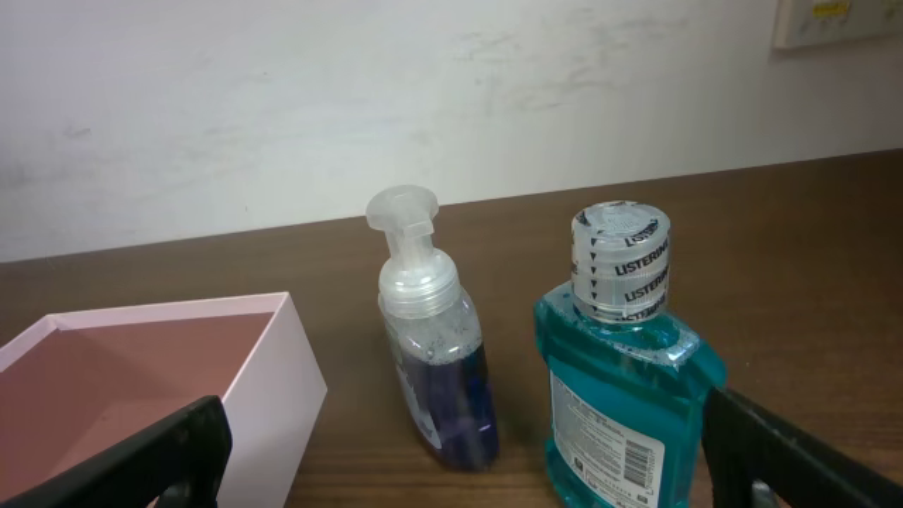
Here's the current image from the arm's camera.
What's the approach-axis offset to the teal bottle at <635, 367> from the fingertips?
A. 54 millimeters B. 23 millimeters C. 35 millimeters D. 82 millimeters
A. 54 millimeters
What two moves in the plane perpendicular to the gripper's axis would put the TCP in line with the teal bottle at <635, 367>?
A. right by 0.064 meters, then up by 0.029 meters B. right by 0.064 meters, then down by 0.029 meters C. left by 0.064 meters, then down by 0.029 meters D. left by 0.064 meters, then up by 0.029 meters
B. right by 0.064 meters, then down by 0.029 meters
